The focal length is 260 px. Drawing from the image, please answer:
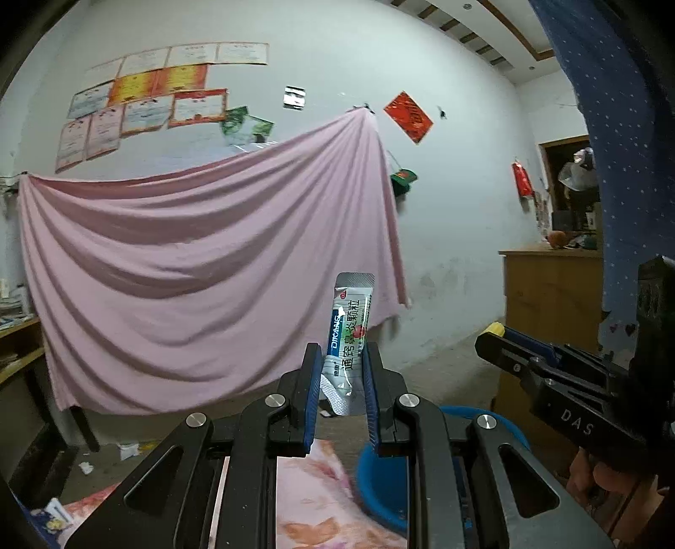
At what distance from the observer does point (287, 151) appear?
1035 millimetres

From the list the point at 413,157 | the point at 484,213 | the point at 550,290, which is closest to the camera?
the point at 550,290

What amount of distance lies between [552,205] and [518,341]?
3714 millimetres

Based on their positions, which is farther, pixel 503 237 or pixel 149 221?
pixel 503 237

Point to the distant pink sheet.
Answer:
(203, 262)

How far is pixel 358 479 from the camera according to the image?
29.1 centimetres

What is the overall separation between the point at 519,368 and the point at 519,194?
9.244ft

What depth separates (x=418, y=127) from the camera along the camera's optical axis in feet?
4.662

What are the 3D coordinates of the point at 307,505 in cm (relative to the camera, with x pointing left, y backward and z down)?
(3.5, -21.0, 24.7)

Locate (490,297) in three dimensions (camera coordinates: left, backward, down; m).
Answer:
(-1.219, -1.837, 0.105)

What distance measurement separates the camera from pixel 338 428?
40.30 inches

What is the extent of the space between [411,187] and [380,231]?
16.78 inches

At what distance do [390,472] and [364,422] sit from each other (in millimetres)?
737

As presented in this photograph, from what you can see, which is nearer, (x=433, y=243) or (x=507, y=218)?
(x=433, y=243)

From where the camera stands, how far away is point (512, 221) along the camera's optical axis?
6.541 feet

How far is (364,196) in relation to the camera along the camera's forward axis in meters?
1.190

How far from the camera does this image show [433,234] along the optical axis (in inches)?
58.74

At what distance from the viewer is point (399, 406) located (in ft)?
0.243
